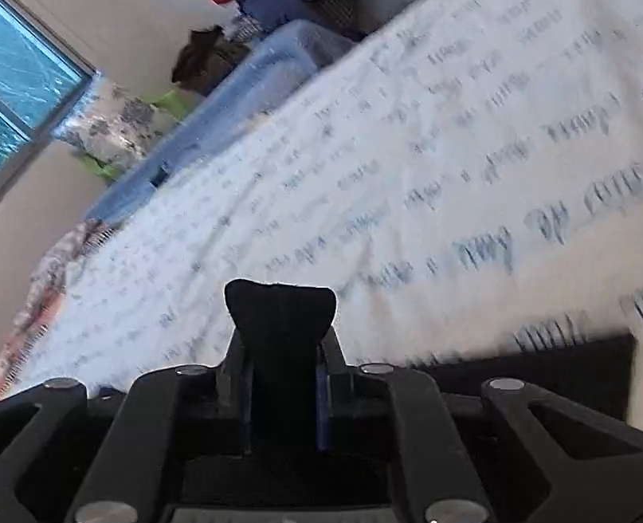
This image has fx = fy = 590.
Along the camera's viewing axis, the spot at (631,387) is 169 millimeters out.
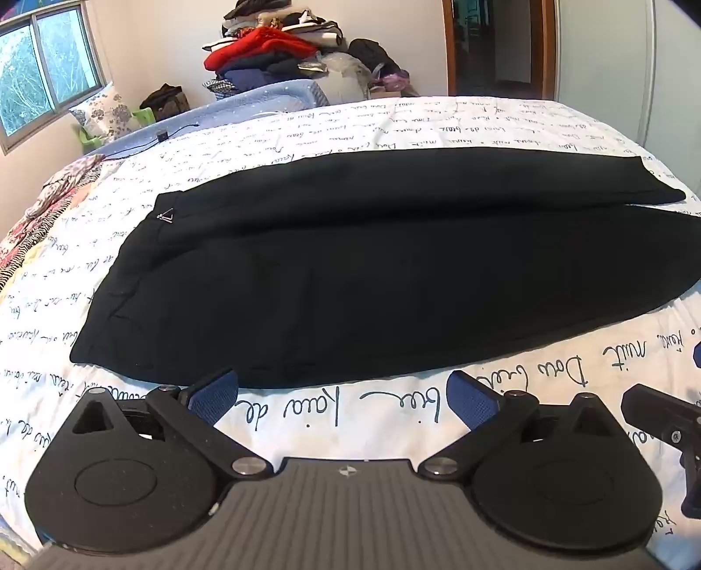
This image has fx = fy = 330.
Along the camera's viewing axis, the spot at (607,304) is 201 millimeters out.
